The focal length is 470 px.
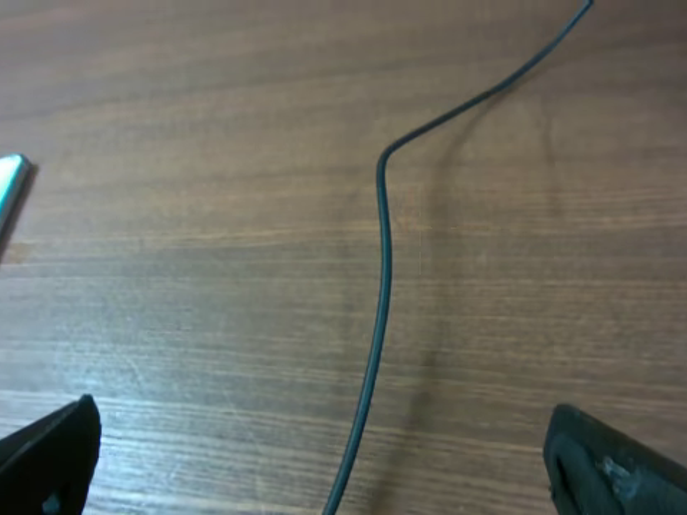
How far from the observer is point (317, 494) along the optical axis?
0.158 metres

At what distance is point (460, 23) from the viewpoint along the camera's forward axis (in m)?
0.330

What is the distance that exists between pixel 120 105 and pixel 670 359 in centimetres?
37.3

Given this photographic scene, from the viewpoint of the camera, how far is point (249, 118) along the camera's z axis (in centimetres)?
30.6

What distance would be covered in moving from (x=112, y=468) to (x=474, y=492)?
0.134m

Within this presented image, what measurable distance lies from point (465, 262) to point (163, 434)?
0.144 metres

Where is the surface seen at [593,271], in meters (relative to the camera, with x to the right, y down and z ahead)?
(0.101, 0.005, 0.192)

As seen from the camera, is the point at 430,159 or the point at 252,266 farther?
the point at 430,159

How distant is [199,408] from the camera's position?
18.4 centimetres

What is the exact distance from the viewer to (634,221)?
0.204 metres

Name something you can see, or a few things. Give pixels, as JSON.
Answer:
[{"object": "cable", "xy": [377, 344]}]

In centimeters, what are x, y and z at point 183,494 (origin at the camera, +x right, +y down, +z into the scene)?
(-5.8, 8.6, 16.5)

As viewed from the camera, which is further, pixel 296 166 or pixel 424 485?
pixel 296 166

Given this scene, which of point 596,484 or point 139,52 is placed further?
point 139,52

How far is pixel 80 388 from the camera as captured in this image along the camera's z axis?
0.655ft

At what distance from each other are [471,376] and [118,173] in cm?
24.8

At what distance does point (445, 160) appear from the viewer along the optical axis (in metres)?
0.247

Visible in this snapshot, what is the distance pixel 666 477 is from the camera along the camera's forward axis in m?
0.066
